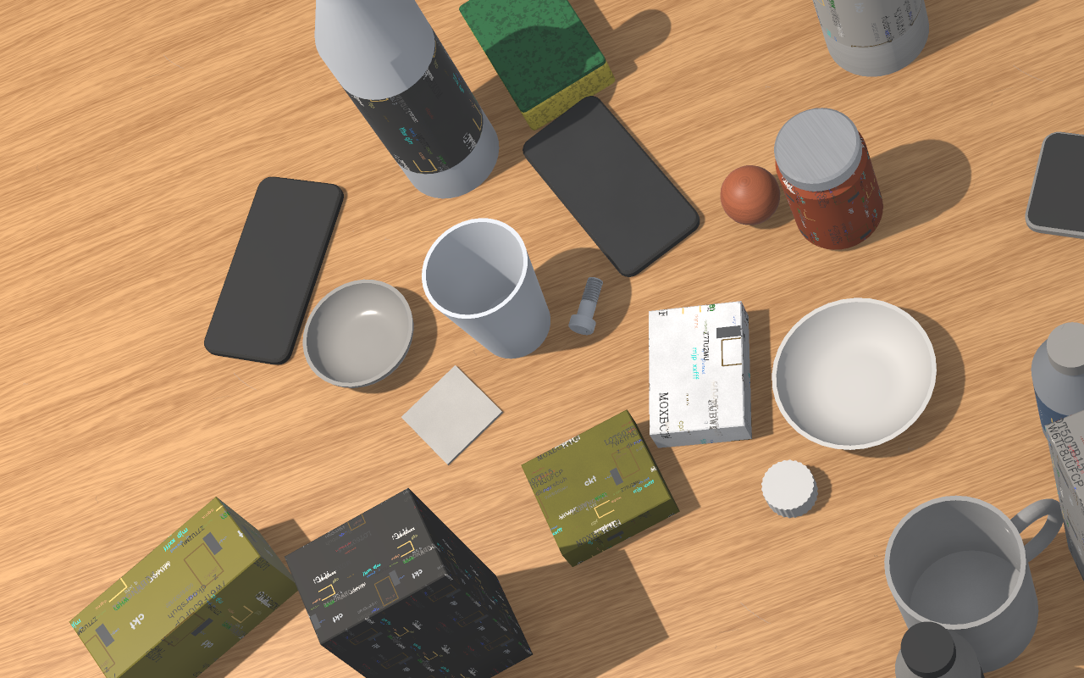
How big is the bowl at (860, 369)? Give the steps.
Actual size ~ 11.1 cm
Edge pixels: (780, 410), (927, 336)
Size in pixels = sqrt((927 - 780)**2 + (410 - 336)**2) = 165 px
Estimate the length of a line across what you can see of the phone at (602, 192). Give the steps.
Actual size ~ 7.2 cm
Edge pixels: (573, 216), (648, 155)
Size in pixels = sqrt((648 - 573)**2 + (216 - 155)**2) = 97 px
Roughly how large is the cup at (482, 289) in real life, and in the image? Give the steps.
Actual size ~ 10.6 cm
Edge pixels: (458, 224), (507, 357)
Size in pixels = sqrt((507 - 458)**2 + (357 - 224)**2) = 142 px
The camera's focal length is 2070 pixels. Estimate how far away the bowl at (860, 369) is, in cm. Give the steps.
Depth = focal length * actual size / size in pixels = 2070 * 11.1 / 165 = 139.3 cm
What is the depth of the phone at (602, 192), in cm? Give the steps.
Depth = focal length * actual size / size in pixels = 2070 * 7.2 / 97 = 153.6 cm
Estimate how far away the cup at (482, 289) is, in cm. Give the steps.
Depth = focal length * actual size / size in pixels = 2070 * 10.6 / 142 = 154.5 cm
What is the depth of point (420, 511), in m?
1.277
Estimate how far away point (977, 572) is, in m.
1.339
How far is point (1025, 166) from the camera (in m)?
1.450
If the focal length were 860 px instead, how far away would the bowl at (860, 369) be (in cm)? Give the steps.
Depth = focal length * actual size / size in pixels = 860 * 11.1 / 165 = 57.9 cm
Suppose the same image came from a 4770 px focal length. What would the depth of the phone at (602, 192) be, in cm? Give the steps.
Depth = focal length * actual size / size in pixels = 4770 * 7.2 / 97 = 354.1 cm
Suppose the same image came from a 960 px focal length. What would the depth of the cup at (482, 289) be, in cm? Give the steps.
Depth = focal length * actual size / size in pixels = 960 * 10.6 / 142 = 71.7 cm
